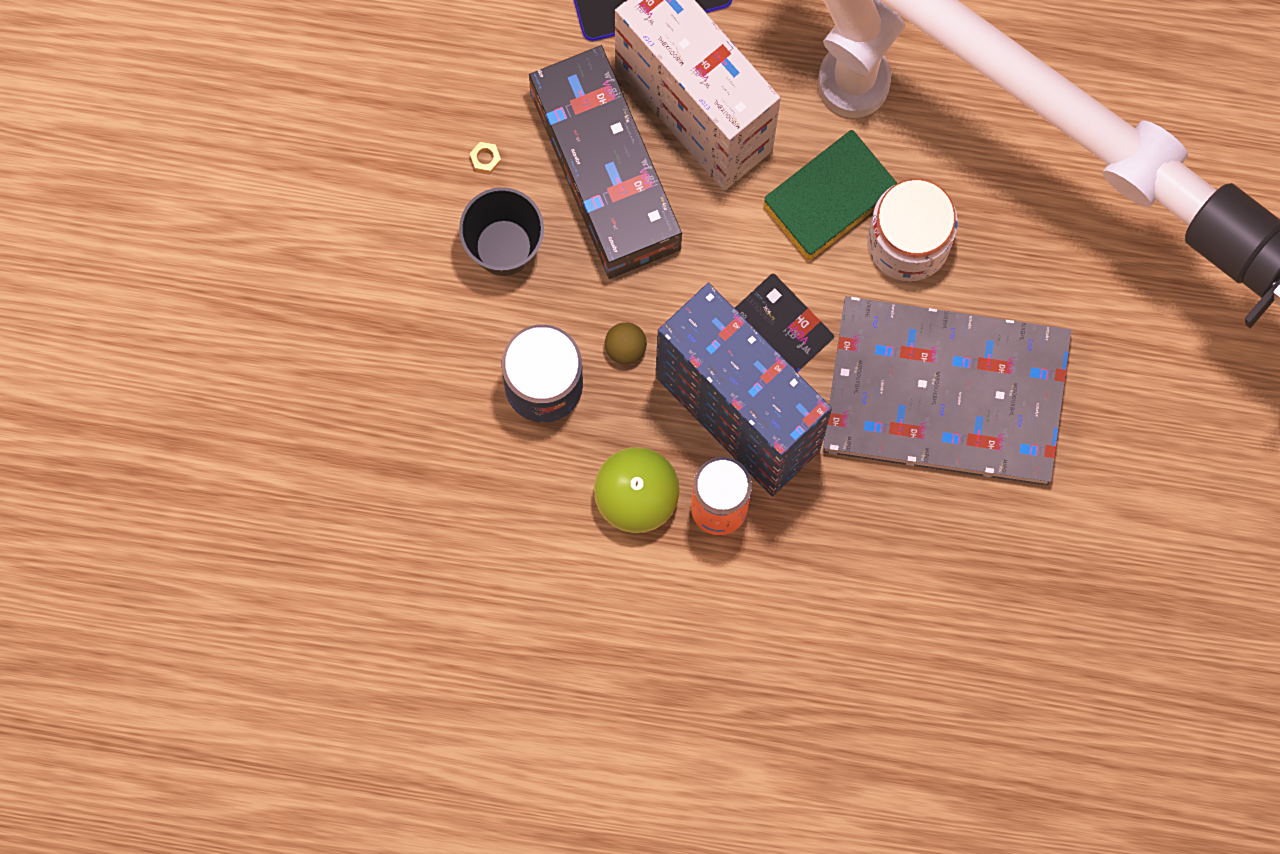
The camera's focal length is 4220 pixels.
- Can you tell if the book at (947, 391) is more than 900cm away from the camera? Yes or no?
- No.
- What's the camera depth reading for the card at (785, 322)? Tell me briefly.
- Depth: 400cm.
- how far the box at (740, 389) from the book at (947, 391)
Tell me briefly.
- ~29cm
- How far is the card at (785, 322) to the ball at (625, 343)? Tell me briefly.
- About 16cm, straight-line.
- How far would I have to move to get from the surface at (17, 221) to the surface at (673, 370) in a straight line? Tell me briefly.
- Roughly 65cm in a straight line.
- What is the depth value of the surface at (673, 370)? Tell me briefly.
- Approximately 387cm.
- distance camera the box at (740, 389)
Tell me briefly.
- About 375cm.
